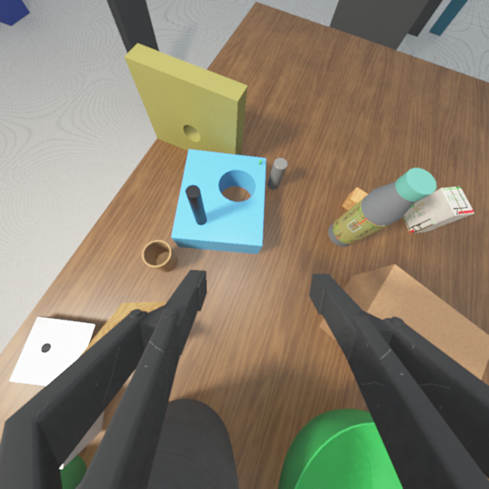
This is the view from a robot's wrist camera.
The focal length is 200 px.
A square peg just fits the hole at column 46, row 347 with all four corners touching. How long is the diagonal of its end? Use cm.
1
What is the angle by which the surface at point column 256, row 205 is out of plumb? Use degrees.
90
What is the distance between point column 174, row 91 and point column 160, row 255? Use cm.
22
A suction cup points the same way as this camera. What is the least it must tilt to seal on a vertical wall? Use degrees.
71
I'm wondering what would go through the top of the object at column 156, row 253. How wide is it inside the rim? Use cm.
3
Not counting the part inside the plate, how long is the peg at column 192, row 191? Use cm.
7
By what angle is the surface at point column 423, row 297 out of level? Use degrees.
0
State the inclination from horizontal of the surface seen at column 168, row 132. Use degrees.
90
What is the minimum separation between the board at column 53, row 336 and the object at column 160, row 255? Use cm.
9
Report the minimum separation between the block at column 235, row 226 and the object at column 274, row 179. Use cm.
1
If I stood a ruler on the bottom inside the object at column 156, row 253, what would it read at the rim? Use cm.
4
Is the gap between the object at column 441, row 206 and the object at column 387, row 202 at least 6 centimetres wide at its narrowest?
yes
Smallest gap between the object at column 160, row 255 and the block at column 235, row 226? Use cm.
1
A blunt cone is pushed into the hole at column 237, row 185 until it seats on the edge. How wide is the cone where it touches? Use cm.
5
